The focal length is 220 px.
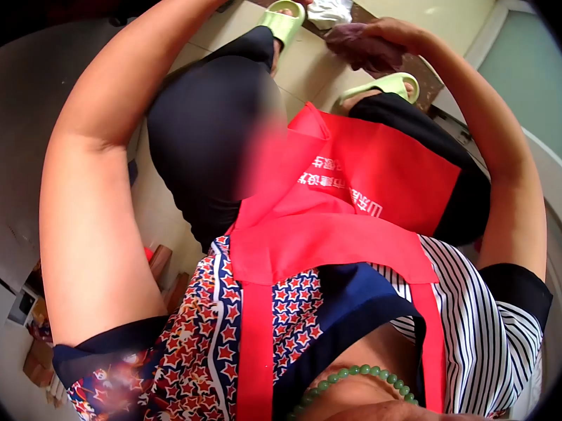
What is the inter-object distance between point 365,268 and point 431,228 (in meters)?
0.202

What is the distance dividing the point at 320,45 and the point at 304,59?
0.063 meters

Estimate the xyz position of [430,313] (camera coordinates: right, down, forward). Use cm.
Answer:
(12.4, 8.4, 13.1)

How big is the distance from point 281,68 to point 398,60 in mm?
358

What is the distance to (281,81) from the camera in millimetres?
545

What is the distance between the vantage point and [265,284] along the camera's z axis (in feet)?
0.541

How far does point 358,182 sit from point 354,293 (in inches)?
9.82

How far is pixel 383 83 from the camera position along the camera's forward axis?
1.505 ft

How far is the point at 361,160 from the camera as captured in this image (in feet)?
1.108

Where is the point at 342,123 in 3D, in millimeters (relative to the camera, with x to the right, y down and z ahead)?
(121, -170, 385)

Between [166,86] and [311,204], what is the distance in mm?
250

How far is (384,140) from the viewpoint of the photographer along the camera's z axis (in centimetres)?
31.9

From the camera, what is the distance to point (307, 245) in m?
0.192

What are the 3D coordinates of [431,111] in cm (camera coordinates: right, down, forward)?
(49.6, -31.7, 52.2)

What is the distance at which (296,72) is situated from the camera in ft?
1.696

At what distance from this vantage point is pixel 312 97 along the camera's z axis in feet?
1.837

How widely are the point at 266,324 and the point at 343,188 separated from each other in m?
0.303

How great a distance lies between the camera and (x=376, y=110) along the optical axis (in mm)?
414
